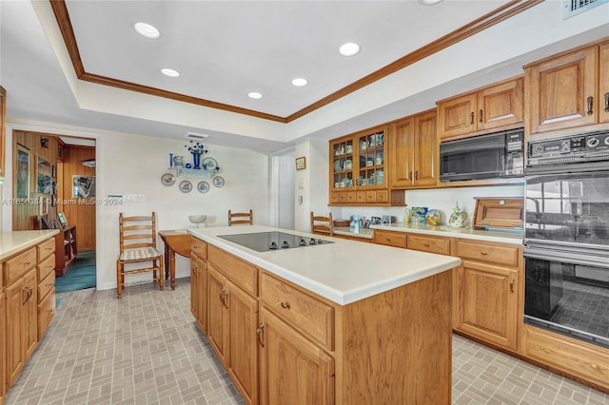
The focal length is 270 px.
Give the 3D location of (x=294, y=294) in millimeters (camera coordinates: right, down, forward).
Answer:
(-38, 350, 1019)

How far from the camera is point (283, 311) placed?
1.09 m

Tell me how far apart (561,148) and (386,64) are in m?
1.43

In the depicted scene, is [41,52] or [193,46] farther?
[193,46]

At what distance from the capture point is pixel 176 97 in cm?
307

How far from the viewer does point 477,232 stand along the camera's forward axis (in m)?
2.25

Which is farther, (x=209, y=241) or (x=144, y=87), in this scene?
(x=144, y=87)

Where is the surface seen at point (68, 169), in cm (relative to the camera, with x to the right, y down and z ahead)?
(-509, -71, 576)

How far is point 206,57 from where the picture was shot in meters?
2.26

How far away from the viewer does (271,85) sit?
2.81 m

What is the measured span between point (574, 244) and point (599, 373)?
75cm

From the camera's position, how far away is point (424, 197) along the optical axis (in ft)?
10.3

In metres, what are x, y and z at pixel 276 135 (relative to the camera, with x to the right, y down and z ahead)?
(-0.41, -0.99, 3.93)

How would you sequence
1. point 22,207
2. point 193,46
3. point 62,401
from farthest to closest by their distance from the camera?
point 22,207 → point 193,46 → point 62,401

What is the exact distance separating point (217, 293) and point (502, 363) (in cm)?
207

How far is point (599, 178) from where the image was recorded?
154 cm

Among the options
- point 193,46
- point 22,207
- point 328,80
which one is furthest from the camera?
point 22,207

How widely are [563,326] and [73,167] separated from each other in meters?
7.98

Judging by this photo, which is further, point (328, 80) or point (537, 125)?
point (328, 80)

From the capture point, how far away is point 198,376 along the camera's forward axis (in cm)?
180

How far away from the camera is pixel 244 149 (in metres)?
4.59

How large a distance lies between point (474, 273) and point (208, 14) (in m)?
2.68

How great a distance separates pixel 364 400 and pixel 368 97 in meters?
2.53
